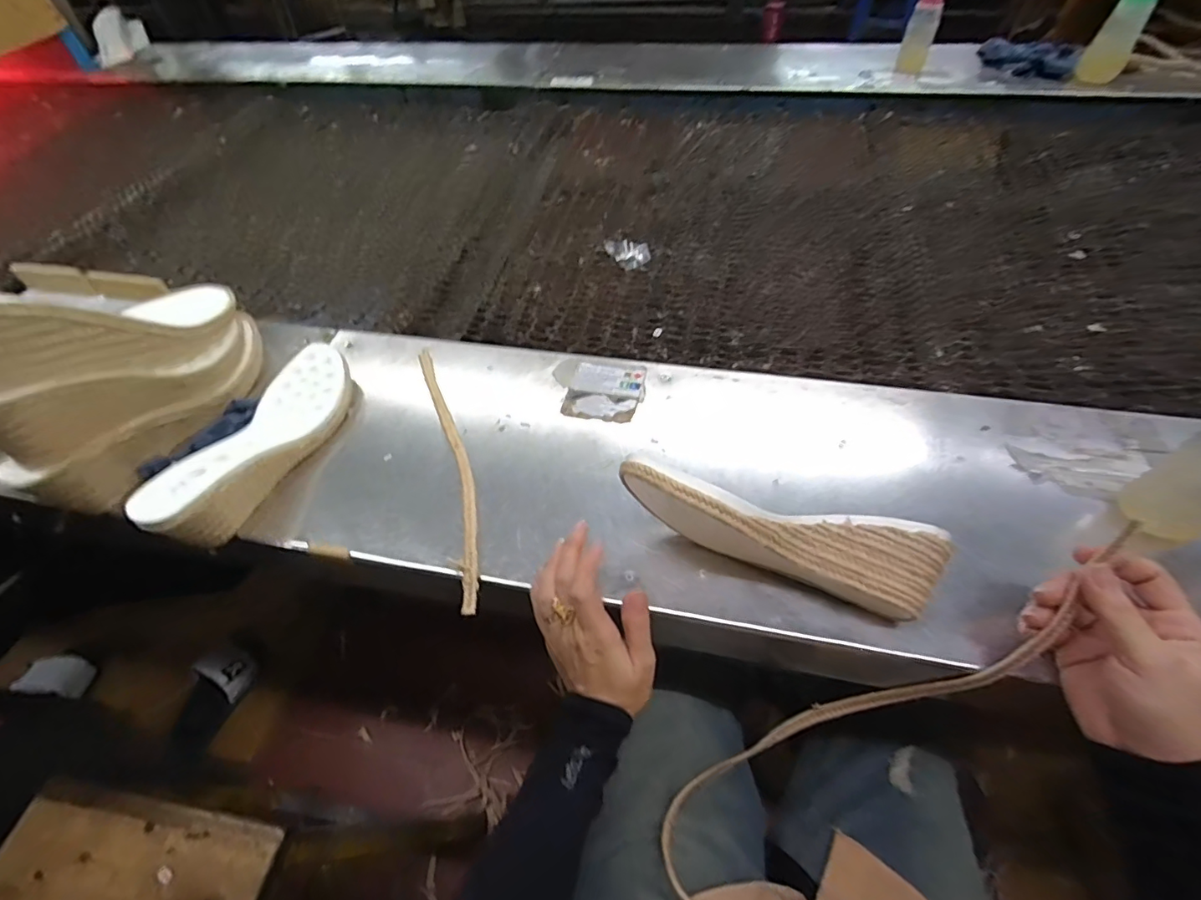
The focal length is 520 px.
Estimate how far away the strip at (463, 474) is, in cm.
47.7
